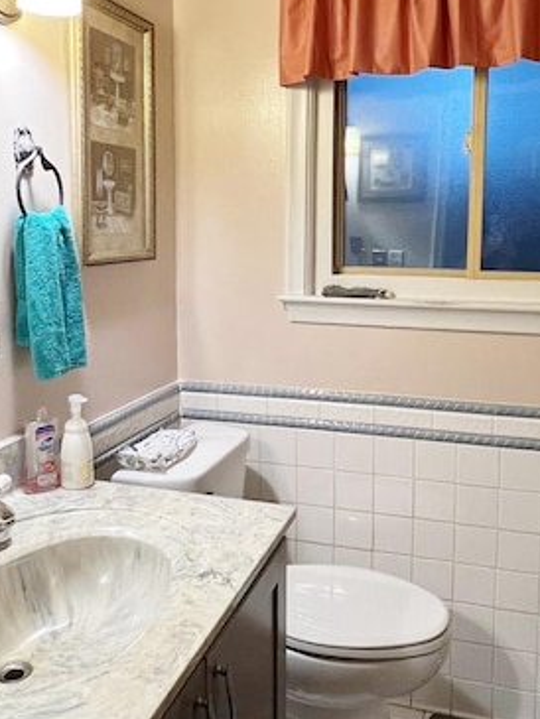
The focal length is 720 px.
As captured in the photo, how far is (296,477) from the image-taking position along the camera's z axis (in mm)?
2126

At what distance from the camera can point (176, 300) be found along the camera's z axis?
2.15 m

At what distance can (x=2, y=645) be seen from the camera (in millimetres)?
1161

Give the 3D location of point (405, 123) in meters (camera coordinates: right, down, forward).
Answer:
(0.38, -0.68, 1.98)

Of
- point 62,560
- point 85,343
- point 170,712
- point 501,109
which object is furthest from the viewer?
point 501,109

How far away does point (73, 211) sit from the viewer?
5.28 feet

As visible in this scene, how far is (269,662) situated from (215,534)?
0.24 meters

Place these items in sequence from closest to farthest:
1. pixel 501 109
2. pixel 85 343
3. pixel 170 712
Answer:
pixel 170 712, pixel 85 343, pixel 501 109

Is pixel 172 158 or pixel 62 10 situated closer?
pixel 62 10

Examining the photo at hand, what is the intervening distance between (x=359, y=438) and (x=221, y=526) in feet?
2.77

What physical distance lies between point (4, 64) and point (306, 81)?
85cm

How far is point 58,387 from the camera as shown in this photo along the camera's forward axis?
1592mm

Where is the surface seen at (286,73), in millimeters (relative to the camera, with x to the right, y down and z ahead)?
(45, -775, 1869)

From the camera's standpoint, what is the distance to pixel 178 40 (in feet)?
6.63

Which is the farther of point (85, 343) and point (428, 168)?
point (428, 168)

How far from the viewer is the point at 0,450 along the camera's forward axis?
1398 mm

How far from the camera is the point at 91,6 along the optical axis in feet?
5.19

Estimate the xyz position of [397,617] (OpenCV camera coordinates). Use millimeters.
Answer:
(307, 614, 1783)

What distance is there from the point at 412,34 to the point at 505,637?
1623 mm

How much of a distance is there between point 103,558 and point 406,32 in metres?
1.43

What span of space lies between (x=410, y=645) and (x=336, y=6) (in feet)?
5.11

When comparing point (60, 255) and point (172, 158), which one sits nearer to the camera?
point (60, 255)

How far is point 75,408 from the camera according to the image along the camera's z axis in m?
1.47
